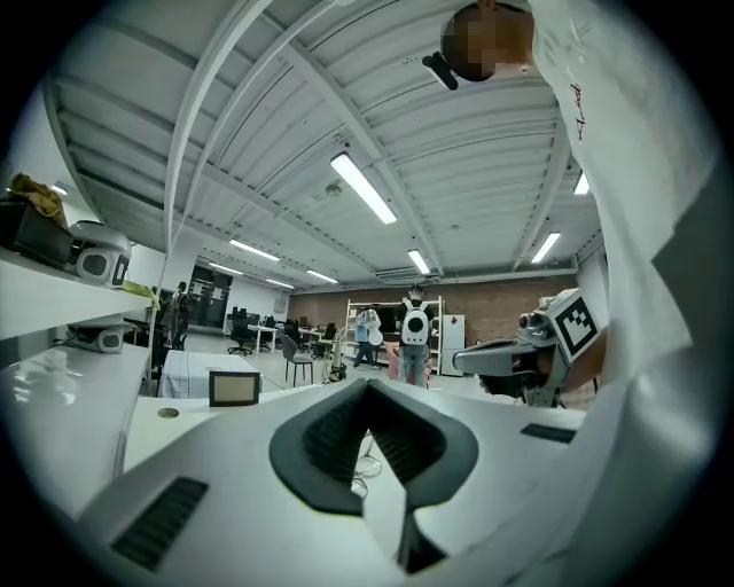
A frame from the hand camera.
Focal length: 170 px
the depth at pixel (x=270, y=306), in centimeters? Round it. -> 504 centimeters
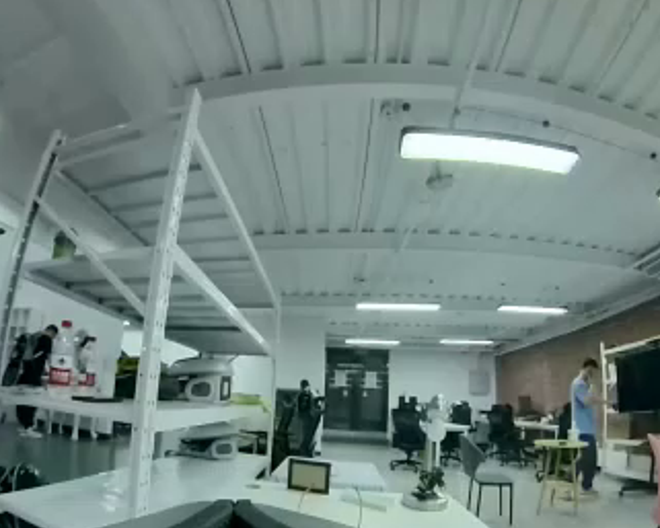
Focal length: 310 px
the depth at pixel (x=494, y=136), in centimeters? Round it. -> 185 centimeters
